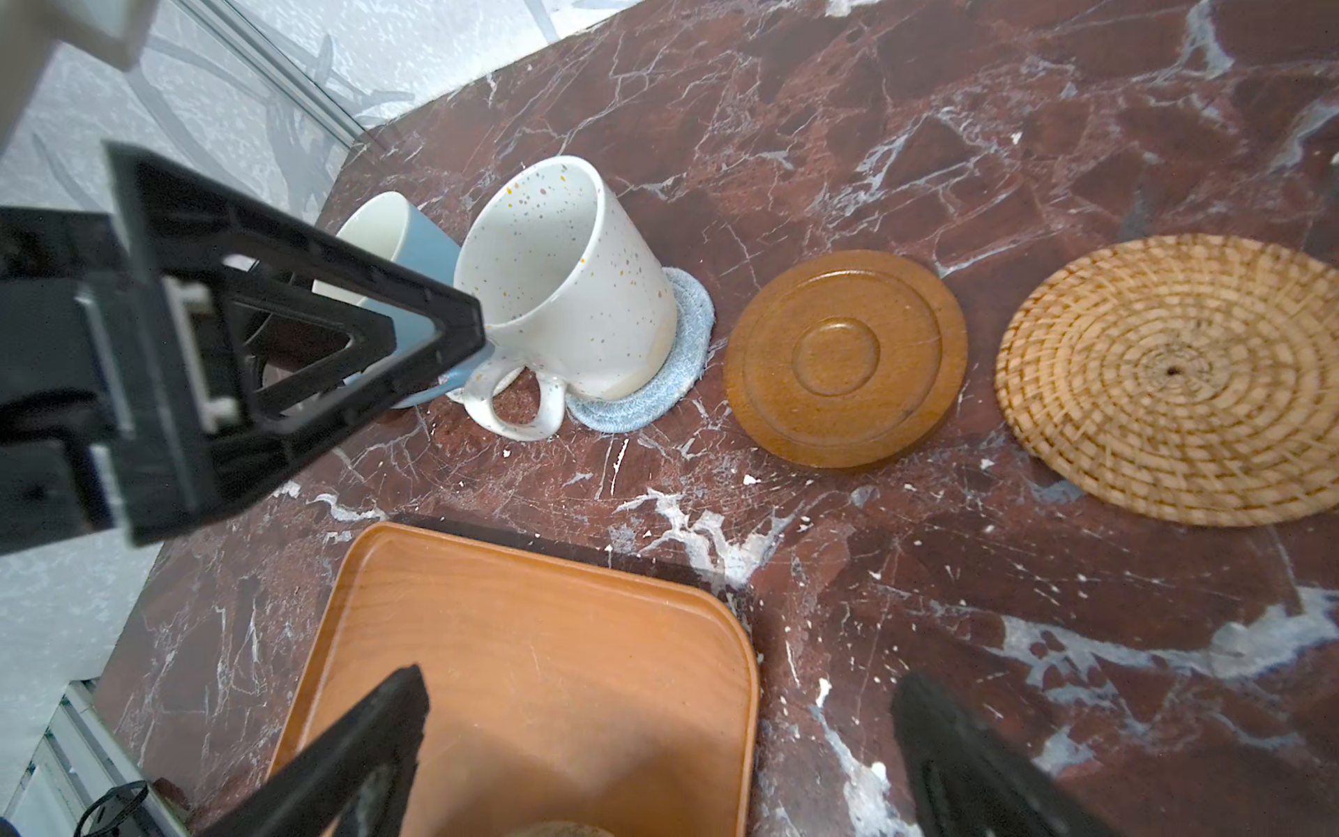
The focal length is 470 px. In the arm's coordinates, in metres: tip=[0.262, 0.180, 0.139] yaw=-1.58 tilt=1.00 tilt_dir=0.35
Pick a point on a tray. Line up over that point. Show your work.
Tray: at (593, 672)
Spot straight below the gripper: (794, 672)
Error right in the picture ≈ -0.099 m
Error up in the picture ≈ 0.000 m
Picture right, in the arm's axes = (cos(yaw), sin(yaw)) = (cos(-1.58), sin(-1.58)) = (-0.009, -1.000)
Picture up, in the arm's axes = (-sin(yaw), cos(yaw)) = (1.000, -0.009)
Move = error right × picture right + error up × picture up = -0.099 × (-0.009, -1.000) + 0.000 × (1.000, -0.009) = (0.001, 0.099) m
Goal = tip + move = (0.262, 0.180) + (0.001, 0.099) = (0.263, 0.279) m
Length of the move = √(0.001² + 0.099²) = 0.099 m
Lined up to begin with (within 0.02 m)? 0.099 ≥ 0.02, so no
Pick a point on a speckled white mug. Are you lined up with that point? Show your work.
Speckled white mug: at (527, 254)
Spot straight below the gripper: (794, 672)
Error right in the picture ≈ -0.105 m
Error up in the picture ≈ 0.199 m
Picture right, in the arm's axes = (cos(yaw), sin(yaw)) = (cos(-1.58), sin(-1.58)) = (-0.009, -1.000)
Picture up, in the arm's axes = (-sin(yaw), cos(yaw)) = (1.000, -0.009)
Move = error right × picture right + error up × picture up = -0.105 × (-0.009, -1.000) + 0.199 × (1.000, -0.009) = (0.200, 0.103) m
Goal = tip + move = (0.262, 0.180) + (0.200, 0.103) = (0.462, 0.283) m
Length of the move = √(0.200² + 0.103²) = 0.225 m
Lined up (within 0.02 m)? 0.225 ≥ 0.02, so no
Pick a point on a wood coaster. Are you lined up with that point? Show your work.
Wood coaster: at (848, 341)
Spot straight below the gripper: (794, 672)
Error right in the picture ≈ 0.046 m
Error up in the picture ≈ 0.135 m
Picture right, in the arm's axes = (cos(yaw), sin(yaw)) = (cos(-1.58), sin(-1.58)) = (-0.009, -1.000)
Picture up, in the arm's axes = (-sin(yaw), cos(yaw)) = (1.000, -0.009)
Move = error right × picture right + error up × picture up = 0.046 × (-0.009, -1.000) + 0.135 × (1.000, -0.009) = (0.135, -0.047) m
Goal = tip + move = (0.262, 0.180) + (0.135, -0.047) = (0.397, 0.133) m
Length of the move = √(0.135² + (-0.047)²) = 0.143 m
Lined up (within 0.02 m)? 0.143 ≥ 0.02, so no
